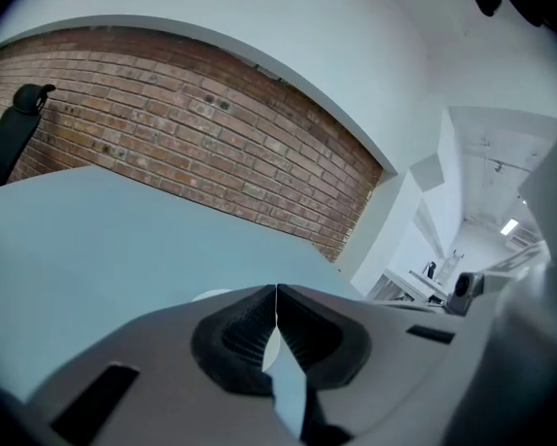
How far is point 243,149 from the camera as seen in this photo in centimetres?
56.9

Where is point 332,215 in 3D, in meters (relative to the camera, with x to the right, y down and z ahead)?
(0.334, -0.046, 0.865)

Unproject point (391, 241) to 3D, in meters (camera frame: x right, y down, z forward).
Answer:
(0.811, 0.141, 0.906)

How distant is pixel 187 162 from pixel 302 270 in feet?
2.02

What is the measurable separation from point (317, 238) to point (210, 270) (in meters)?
0.71

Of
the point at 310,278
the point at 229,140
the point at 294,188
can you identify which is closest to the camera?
the point at 310,278

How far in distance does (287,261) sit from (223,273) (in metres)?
0.25

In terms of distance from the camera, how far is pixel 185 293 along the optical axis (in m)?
0.21

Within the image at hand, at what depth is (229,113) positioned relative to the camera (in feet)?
1.61

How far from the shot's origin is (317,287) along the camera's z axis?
1.398 feet

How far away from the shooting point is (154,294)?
172 mm

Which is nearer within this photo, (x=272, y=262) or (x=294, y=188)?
(x=272, y=262)

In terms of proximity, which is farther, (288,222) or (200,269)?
(288,222)

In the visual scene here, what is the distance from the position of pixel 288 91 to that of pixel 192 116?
1.412 ft

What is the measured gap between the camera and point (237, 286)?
29.0cm

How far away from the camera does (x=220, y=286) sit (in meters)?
0.27

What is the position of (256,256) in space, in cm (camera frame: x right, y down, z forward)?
(-6.8, 10.2, 44.2)

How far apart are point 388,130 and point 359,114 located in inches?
9.99

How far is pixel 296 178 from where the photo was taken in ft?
2.30

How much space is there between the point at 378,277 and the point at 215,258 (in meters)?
1.25

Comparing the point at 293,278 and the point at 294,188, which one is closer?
the point at 293,278

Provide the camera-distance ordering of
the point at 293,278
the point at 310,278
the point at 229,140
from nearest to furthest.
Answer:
the point at 293,278, the point at 310,278, the point at 229,140

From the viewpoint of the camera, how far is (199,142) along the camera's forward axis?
0.50m
